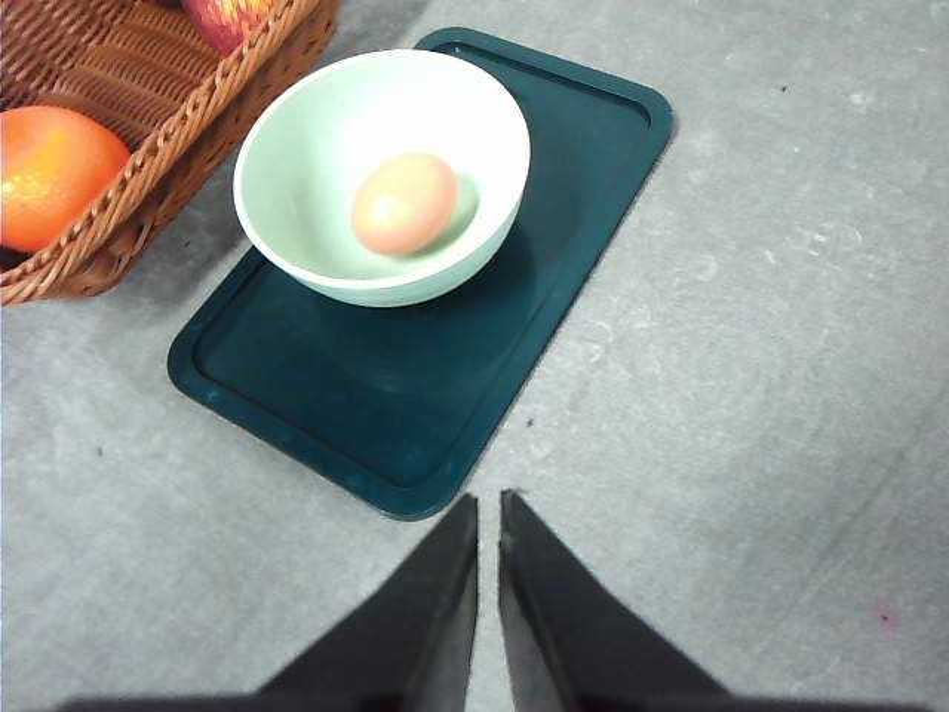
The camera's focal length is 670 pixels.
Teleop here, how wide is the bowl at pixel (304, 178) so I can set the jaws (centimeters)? 12.8 cm.
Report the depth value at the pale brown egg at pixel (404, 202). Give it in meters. 0.316 m.
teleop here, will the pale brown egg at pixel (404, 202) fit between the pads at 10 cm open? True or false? True.
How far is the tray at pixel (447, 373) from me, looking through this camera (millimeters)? 319 mm.
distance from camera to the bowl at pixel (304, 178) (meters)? 0.329 m.
